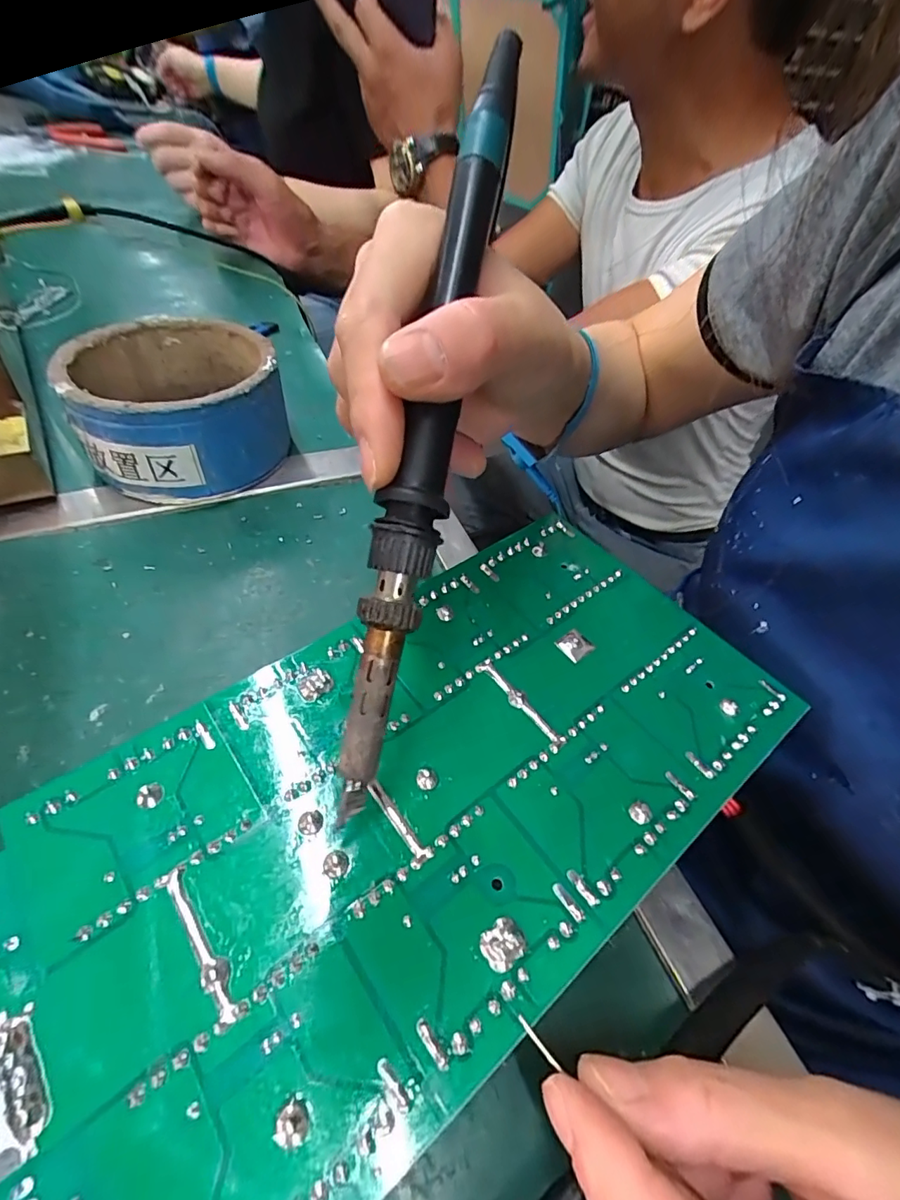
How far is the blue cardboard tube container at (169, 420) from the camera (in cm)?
32.7
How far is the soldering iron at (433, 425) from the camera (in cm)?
15.6
